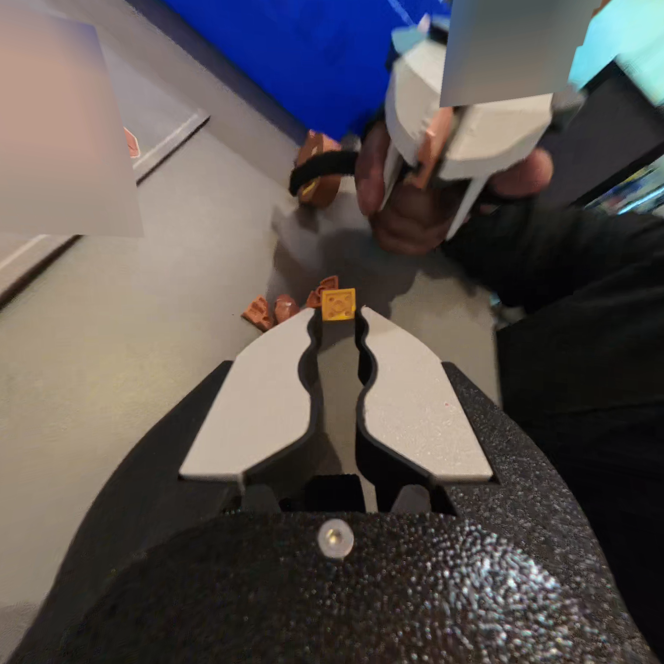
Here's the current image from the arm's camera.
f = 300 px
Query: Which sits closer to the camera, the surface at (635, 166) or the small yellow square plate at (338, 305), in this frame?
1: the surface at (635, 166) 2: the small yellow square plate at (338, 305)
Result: 2
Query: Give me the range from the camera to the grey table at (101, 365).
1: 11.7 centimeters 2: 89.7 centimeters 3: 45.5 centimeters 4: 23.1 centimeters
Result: 1
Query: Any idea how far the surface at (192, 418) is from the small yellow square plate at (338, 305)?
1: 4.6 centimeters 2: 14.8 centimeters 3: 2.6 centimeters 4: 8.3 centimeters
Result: 4
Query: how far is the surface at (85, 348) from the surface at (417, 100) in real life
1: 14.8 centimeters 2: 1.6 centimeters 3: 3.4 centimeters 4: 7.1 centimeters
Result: 1
